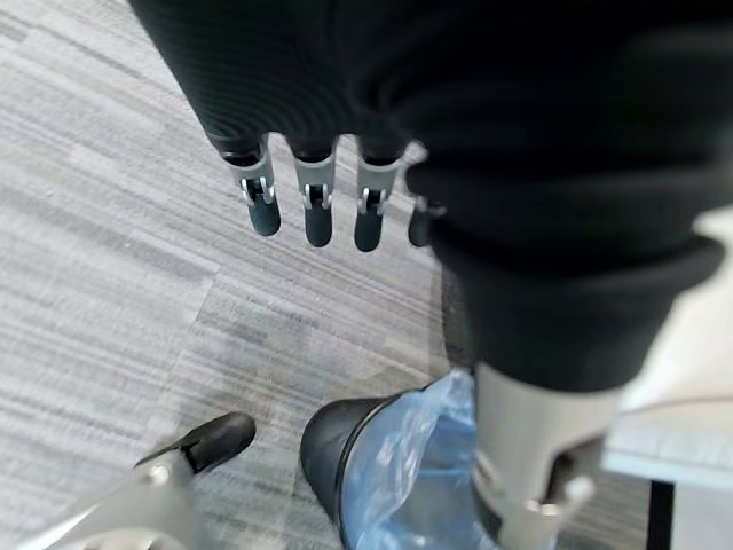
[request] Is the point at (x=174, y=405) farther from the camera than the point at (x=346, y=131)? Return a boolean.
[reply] true
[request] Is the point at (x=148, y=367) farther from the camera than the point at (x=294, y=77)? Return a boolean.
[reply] true
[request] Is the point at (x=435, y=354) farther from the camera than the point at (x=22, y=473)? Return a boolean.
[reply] true
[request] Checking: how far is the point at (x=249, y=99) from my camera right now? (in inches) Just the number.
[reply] 3.3
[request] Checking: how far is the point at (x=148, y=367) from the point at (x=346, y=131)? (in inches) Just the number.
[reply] 22.5
